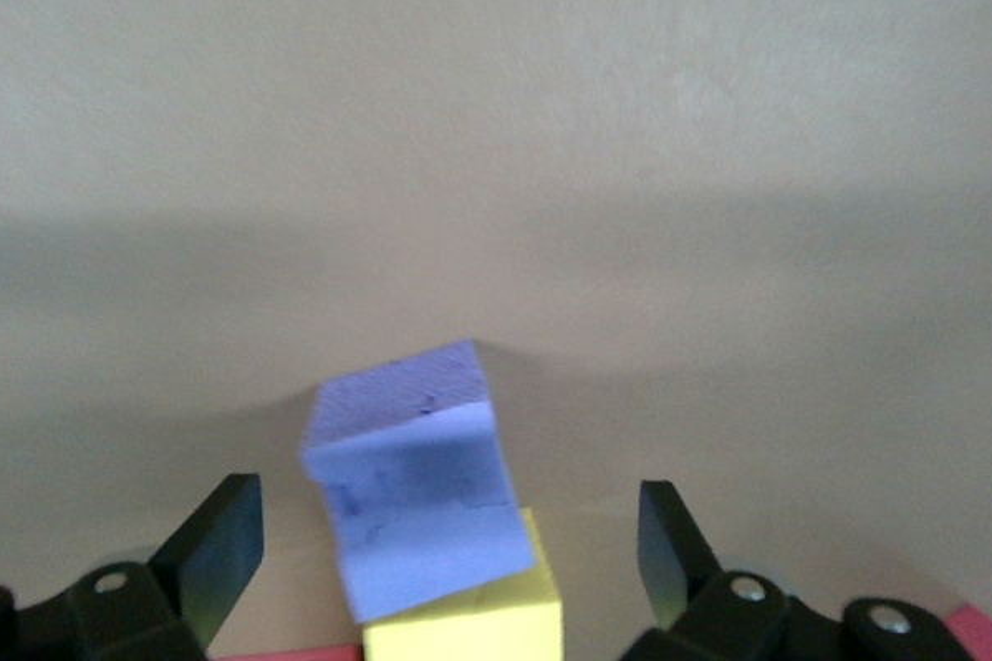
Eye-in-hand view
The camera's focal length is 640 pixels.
> Which is more near to the fingers, the yellow block @ (474, 630) or the tilted purple block @ (408, 482)? Answer in JSON.
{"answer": "tilted purple block"}
